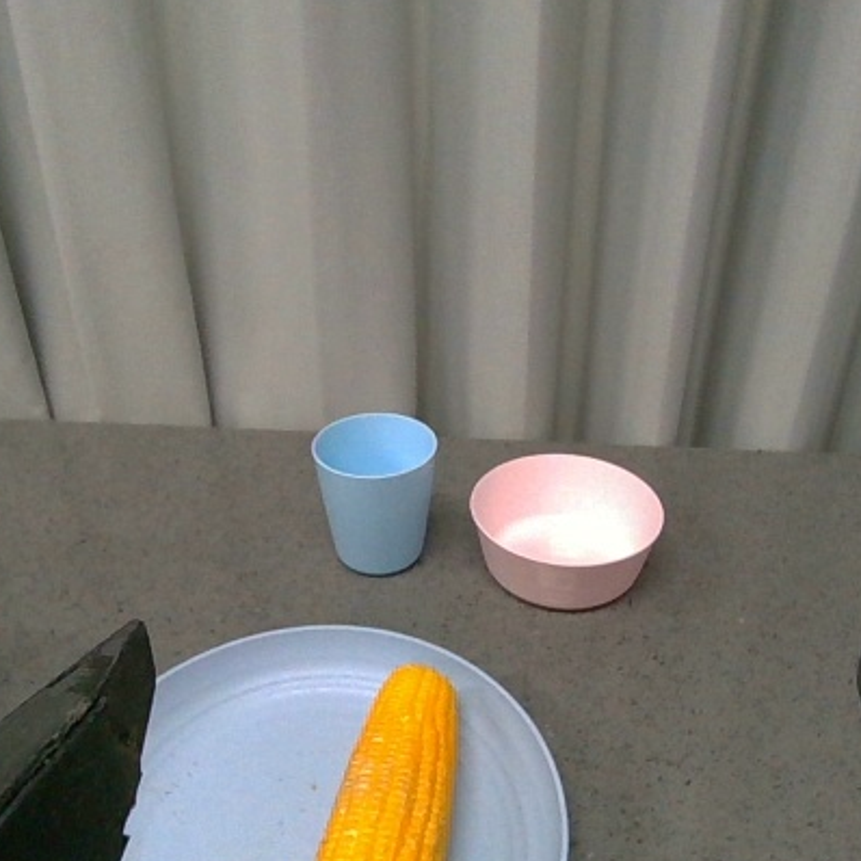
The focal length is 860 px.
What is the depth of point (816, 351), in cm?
64.8
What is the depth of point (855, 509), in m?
0.612
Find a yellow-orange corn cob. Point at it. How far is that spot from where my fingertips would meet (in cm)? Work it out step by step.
Where the fingertips would meet: pixel (486, 643), depth ≈ 10.0 cm
Yellow-orange corn cob: pixel (381, 859), depth ≈ 32.4 cm
Ahead = object depth - fingertip depth = 32.4 - 10.0 = 22.4 cm
Right of the fingertips ≈ -2.2 cm
Down from the fingertips ≈ 13.2 cm
Total distance = sqrt(ahead^2 + right^2 + down^2) = sqrt(22.4^2 + (-2.2)^2 + 13.2^2) = 26.1 cm
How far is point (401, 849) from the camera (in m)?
0.331
